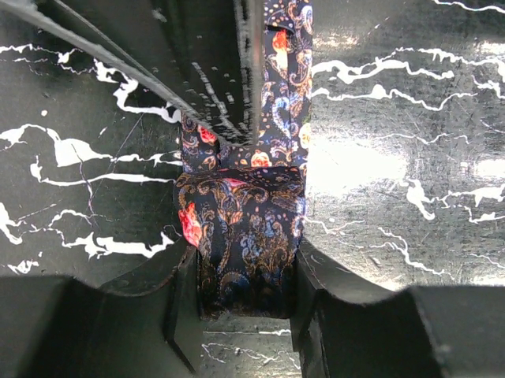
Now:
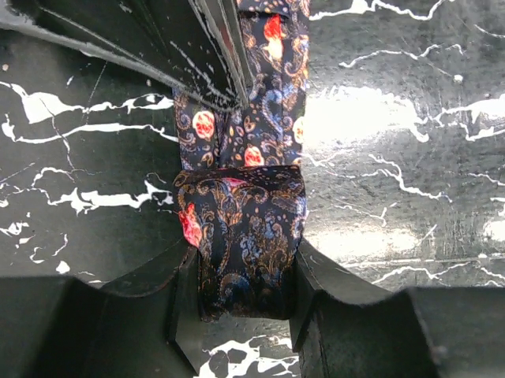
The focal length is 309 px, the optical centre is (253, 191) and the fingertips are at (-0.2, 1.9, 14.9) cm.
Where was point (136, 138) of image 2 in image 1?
[159, 191]
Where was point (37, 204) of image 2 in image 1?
[51, 244]
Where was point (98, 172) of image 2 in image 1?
[116, 220]
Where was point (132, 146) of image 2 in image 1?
[154, 198]
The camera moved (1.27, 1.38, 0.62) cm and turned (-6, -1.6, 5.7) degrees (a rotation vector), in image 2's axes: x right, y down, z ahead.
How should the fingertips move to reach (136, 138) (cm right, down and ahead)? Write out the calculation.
Match in image 1: (159, 191)
Lens distortion: small
With the camera's turn undone = (159, 191) rotated by (6, 1.6, -5.7) degrees = (167, 168)
Shift in x = 167 - 136 = 31 px
Pixels from centre = 167 - 253 = -86 px
Depth = (focal length * move right - pixels from centre * move ahead) / shift = (309 * 1.27 - (-86) * 0.62) / 31 = (392.43 - (-53.32)) / 31 = 445.75 / 31 = 14.4 cm
Right of the camera = (x - centre x) * depth / focal length = (136 - 253) * 14.4 / 309 = -5.5 cm
Down from the camera = (y - centre y) * depth / focal length = (138 - 191) * 14.4 / 309 = -2.5 cm
Offset = (right, down, depth) - fingertips = (-5.5, -2.5, 14.4) - (-0.2, 1.9, 14.9) = (-5.3, -4.4, -0.5) cm
Would the fingertips close on that exact spot? no
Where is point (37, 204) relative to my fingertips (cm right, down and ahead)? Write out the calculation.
Match in image 1: (51, 244)
Lens distortion: small
With the camera's turn undone = (51, 244) rotated by (6, 1.6, -5.7) degrees = (70, 229)
Shift in x = 70 - 37 = 33 px
Pixels from centre = 70 - 253 = -183 px
Depth = (focal length * move right - pixels from centre * move ahead) / shift = (309 * 1.27 - (-183) * 0.62) / 33 = (392.43 - (-113.46)) / 33 = 505.89 / 33 = 15.3 cm
Right of the camera ≈ -10.9 cm
Down from the camera ≈ 0.6 cm
Offset = (right, down, depth) - fingertips = (-10.9, 0.6, 15.3) - (-0.2, 1.9, 14.9) = (-10.7, -1.3, 0.4) cm
Would the fingertips close on that exact spot? no
